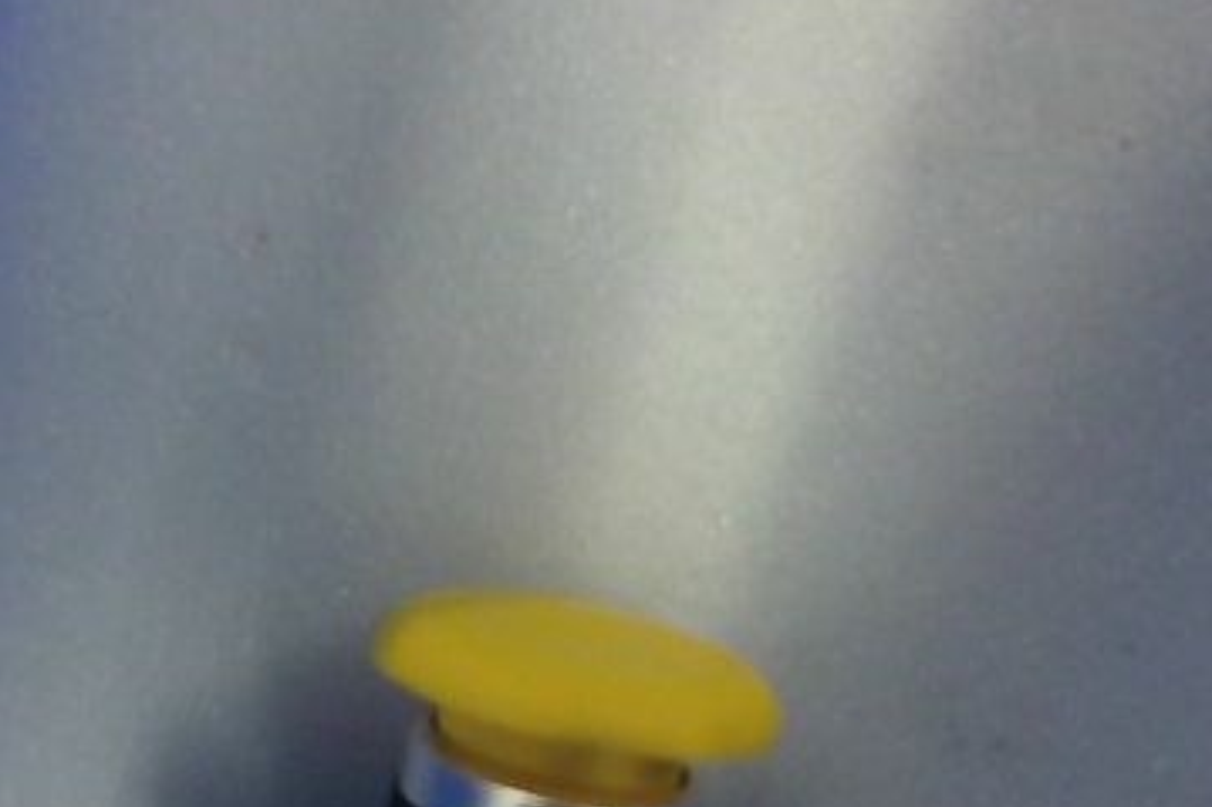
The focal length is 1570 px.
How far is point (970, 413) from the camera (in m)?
0.168
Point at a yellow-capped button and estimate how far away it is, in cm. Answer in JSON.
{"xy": [582, 704], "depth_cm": 14.4}
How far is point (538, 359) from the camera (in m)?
0.168
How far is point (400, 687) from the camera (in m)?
0.171
